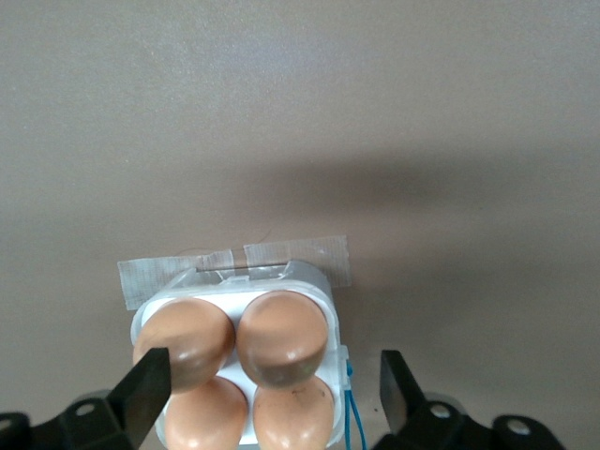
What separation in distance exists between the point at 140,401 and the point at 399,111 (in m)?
0.167

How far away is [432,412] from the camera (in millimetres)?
104

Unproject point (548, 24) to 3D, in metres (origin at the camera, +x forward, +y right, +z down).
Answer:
(0.167, 0.115, -0.094)

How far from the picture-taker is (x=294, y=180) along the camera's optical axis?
7.54 inches

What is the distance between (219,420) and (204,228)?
0.096 meters

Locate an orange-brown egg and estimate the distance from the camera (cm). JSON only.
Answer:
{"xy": [284, 337], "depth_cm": 15.6}

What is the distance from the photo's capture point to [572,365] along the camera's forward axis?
0.212 metres

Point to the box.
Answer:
(324, 284)

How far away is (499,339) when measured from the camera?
210 millimetres

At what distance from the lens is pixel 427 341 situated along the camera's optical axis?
0.212 metres

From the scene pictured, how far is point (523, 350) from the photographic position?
0.692 feet

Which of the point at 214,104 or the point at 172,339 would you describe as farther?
the point at 214,104

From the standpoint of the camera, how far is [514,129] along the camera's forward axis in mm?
180

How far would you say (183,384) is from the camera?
15.5 cm

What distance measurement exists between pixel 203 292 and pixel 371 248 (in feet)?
0.299

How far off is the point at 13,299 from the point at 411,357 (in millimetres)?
243

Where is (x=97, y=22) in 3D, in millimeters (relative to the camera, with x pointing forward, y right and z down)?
(176, -101, -100)

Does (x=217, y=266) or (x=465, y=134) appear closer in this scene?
(x=465, y=134)

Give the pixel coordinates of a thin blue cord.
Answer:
[350, 404]

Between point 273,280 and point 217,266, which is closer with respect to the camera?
point 273,280
